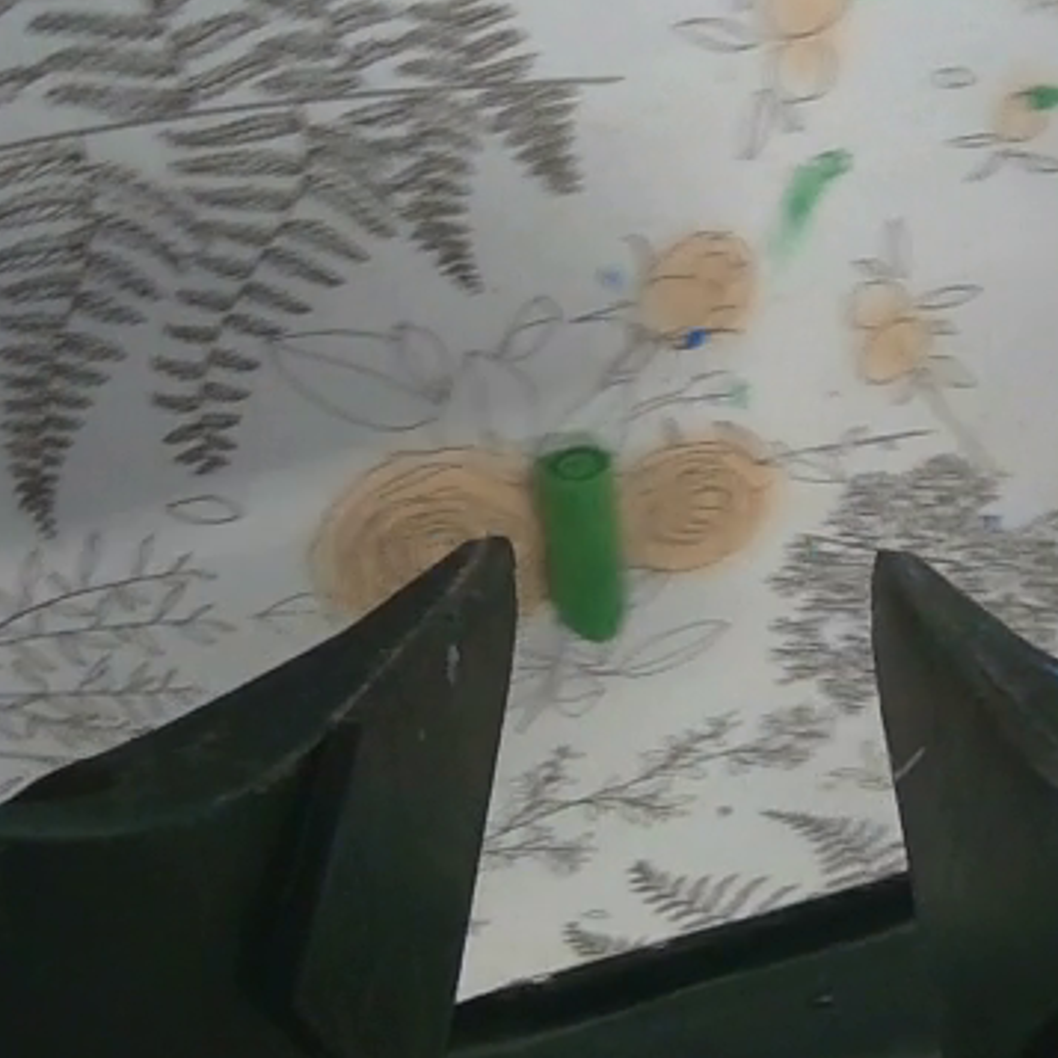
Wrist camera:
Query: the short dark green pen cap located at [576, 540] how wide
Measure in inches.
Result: 0.5in
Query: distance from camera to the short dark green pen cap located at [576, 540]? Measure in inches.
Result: 7.2in
